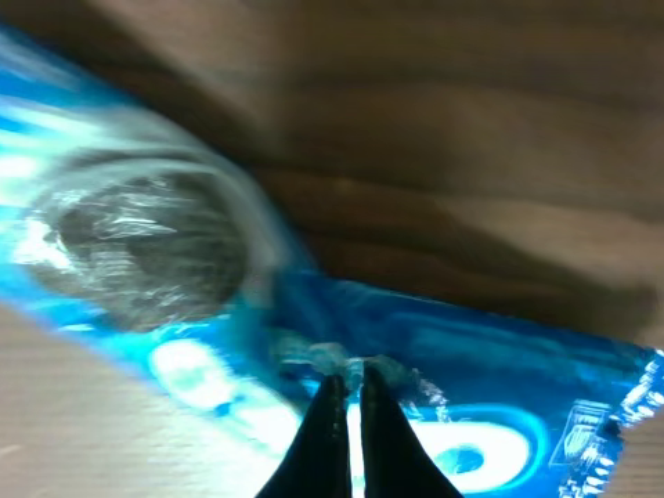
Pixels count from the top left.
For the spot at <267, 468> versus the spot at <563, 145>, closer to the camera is the spot at <563, 145>.
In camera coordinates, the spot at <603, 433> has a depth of 10.7cm.
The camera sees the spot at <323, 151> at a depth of 10.4cm.
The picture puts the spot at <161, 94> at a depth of 10.0cm.
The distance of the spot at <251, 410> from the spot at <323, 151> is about 6.1cm.
